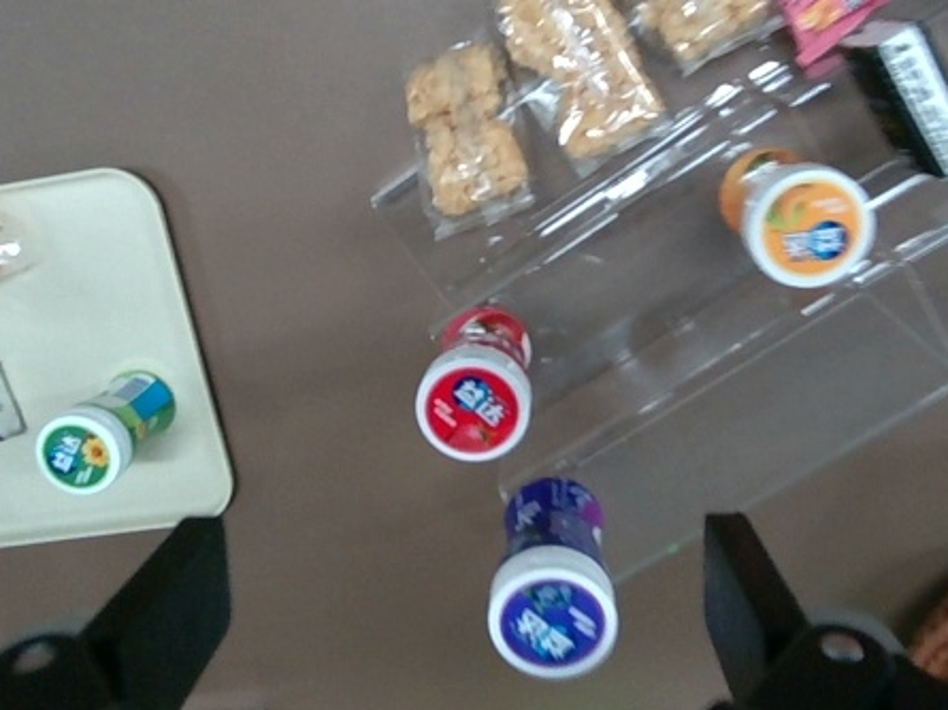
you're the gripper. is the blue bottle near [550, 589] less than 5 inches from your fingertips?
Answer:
no
